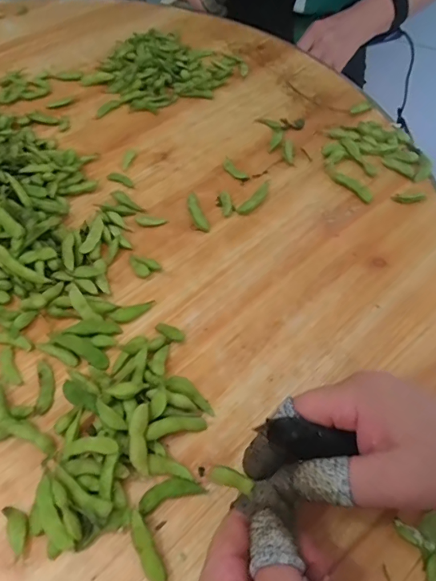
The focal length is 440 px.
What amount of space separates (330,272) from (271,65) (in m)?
0.386

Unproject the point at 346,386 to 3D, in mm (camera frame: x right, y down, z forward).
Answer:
(69, 52, 237)

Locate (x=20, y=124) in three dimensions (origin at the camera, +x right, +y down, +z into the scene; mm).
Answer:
(-255, -215, 567)

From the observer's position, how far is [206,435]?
0.321m

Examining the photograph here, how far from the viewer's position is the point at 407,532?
0.267 metres

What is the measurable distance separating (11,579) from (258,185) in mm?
397

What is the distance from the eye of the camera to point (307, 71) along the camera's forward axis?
0.616 metres

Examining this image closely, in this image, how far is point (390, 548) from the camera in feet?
0.903

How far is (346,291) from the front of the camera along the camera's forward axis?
0.393 meters

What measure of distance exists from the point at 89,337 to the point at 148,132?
1.008 feet

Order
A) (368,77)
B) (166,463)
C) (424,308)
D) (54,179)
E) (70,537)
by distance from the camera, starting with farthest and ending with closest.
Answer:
(368,77) > (54,179) > (424,308) > (166,463) > (70,537)

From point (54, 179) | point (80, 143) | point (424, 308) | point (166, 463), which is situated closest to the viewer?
point (166, 463)

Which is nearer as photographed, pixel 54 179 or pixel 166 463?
pixel 166 463

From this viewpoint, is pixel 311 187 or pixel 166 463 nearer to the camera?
pixel 166 463

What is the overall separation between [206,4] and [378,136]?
45.4 centimetres

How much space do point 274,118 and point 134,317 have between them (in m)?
0.332

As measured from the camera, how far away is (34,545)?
28.1cm

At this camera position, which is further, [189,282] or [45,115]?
[45,115]

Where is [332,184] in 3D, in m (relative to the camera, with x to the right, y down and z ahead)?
(0.124, -0.114, 0.474)

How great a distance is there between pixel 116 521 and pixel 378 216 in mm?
359

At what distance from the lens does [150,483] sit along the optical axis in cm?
30.0

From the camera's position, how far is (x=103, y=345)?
36.2cm

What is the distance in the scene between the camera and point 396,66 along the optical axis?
2.999 ft
